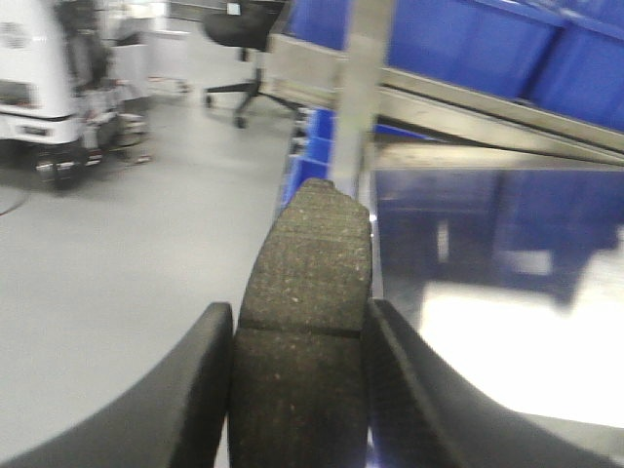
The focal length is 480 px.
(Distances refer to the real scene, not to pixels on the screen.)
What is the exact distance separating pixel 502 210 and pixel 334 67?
37.5cm

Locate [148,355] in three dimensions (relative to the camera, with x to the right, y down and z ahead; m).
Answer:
(-0.429, 0.404, 1.377)

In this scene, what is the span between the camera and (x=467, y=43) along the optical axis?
883 millimetres

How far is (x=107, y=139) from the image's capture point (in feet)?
7.141

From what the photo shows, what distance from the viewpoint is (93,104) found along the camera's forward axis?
2.049 meters

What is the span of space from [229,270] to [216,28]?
1738 mm

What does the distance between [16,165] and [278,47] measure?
177.8 cm

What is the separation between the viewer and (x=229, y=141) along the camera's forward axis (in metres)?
2.583

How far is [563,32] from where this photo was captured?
0.852m

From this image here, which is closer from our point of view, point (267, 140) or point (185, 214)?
point (185, 214)

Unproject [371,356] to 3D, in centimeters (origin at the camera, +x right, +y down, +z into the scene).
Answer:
(1.6, 3.1, 10.4)

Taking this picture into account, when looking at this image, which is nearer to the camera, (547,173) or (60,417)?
(547,173)

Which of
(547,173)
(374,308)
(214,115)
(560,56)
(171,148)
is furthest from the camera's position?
(214,115)

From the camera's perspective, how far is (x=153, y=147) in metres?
2.447

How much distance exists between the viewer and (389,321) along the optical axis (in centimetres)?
10.4

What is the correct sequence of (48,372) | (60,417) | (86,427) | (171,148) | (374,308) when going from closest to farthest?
1. (86,427)
2. (374,308)
3. (60,417)
4. (48,372)
5. (171,148)

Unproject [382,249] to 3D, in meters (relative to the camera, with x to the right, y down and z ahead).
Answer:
(0.095, 0.040, 0.548)

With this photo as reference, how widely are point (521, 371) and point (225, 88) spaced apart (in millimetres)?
2933

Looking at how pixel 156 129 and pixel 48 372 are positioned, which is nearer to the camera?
pixel 48 372

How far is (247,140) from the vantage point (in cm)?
261.6

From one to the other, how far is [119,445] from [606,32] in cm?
95.8

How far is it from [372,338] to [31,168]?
7.822ft

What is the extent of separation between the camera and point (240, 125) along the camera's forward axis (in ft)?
9.123
